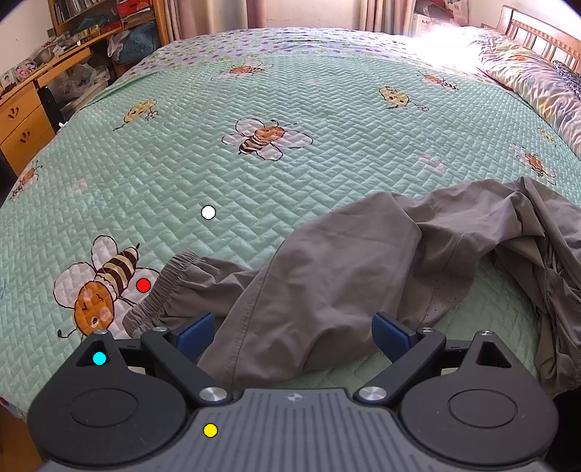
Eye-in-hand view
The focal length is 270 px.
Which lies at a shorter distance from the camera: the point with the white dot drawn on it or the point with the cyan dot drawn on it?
the point with the cyan dot drawn on it

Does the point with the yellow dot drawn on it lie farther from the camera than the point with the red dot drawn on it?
no

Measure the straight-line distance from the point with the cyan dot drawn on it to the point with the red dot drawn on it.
18.4 cm

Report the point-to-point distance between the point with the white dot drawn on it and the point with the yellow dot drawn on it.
27.4 cm

